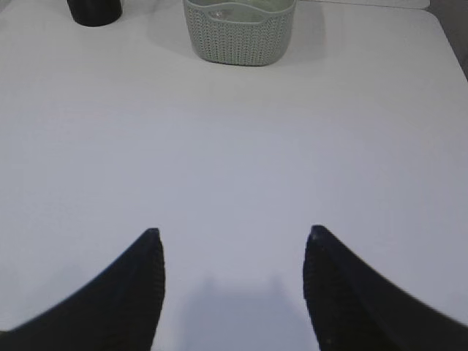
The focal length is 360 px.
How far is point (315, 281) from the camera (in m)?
0.106
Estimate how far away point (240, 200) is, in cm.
38.6
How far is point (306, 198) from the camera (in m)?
0.390
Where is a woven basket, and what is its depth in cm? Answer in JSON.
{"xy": [238, 11], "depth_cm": 44.8}
